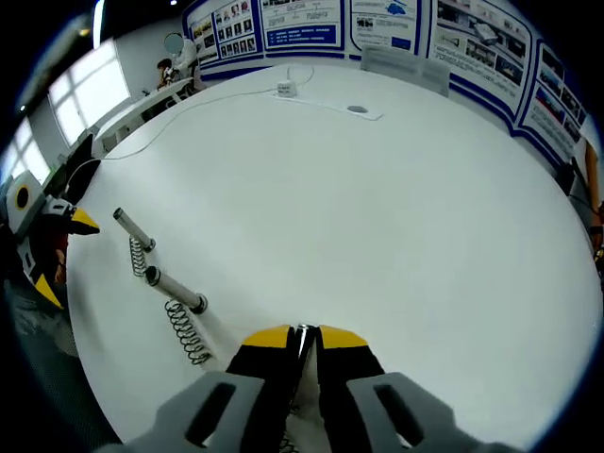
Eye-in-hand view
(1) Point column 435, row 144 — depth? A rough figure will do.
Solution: approx. 25 cm
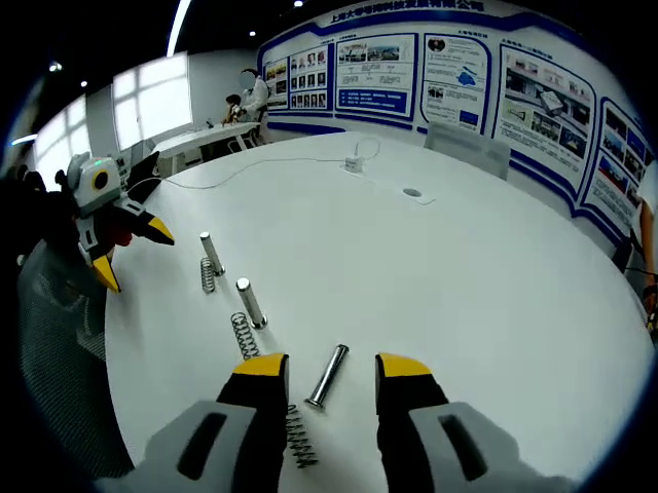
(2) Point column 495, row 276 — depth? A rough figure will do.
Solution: approx. 24 cm
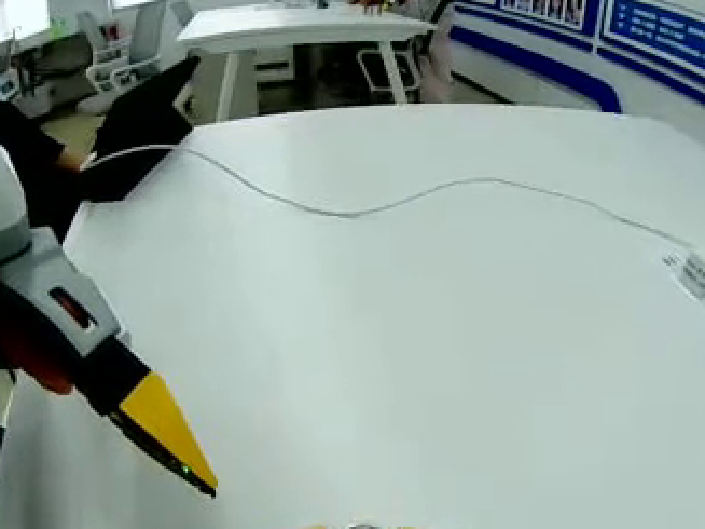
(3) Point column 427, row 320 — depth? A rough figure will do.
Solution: approx. 31 cm
